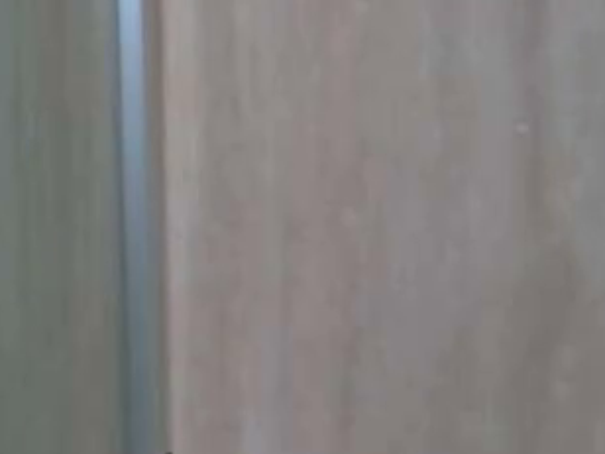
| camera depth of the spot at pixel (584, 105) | 581 millimetres |
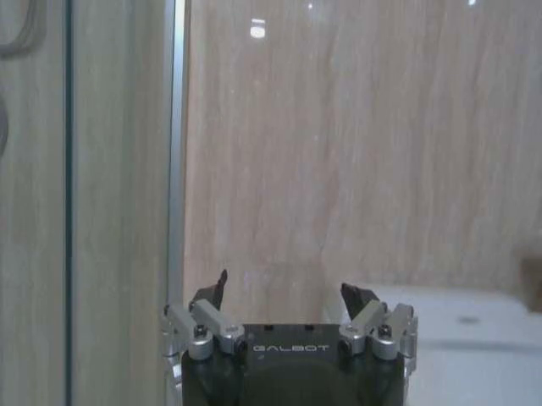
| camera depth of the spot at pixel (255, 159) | 680 millimetres |
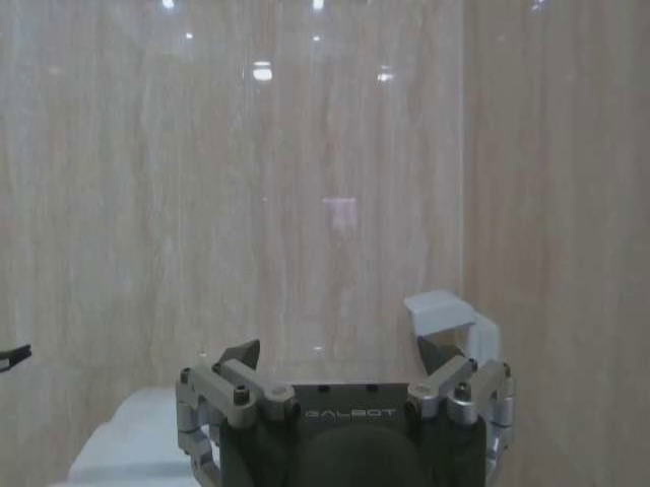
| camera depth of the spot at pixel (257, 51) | 715 millimetres |
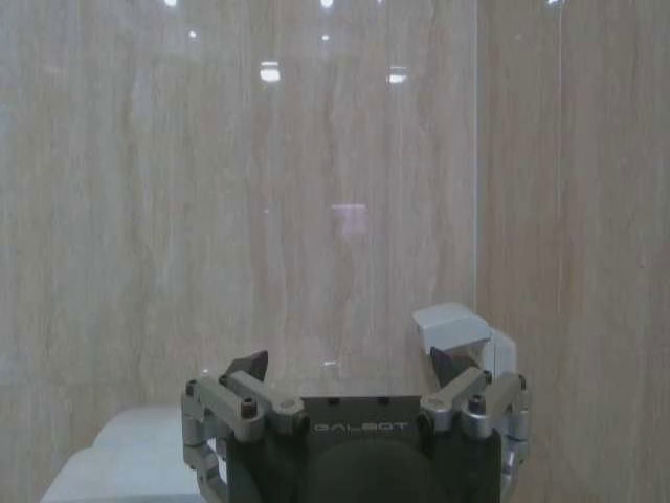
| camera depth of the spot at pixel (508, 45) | 584 millimetres |
